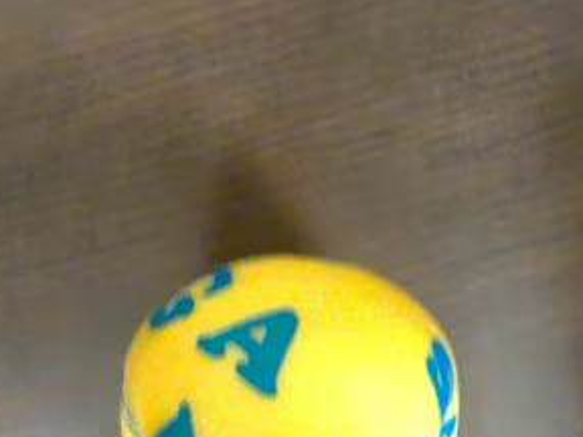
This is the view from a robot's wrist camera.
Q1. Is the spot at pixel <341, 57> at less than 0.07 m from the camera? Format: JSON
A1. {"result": false}

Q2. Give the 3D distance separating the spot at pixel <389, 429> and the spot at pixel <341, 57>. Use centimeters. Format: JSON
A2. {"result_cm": 7.3}

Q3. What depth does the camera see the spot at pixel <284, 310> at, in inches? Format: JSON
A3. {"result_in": 3.3}

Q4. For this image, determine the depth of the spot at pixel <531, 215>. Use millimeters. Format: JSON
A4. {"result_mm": 130}

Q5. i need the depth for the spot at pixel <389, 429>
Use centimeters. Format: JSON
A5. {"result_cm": 7.9}

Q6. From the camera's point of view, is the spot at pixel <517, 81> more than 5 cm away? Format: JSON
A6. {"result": true}

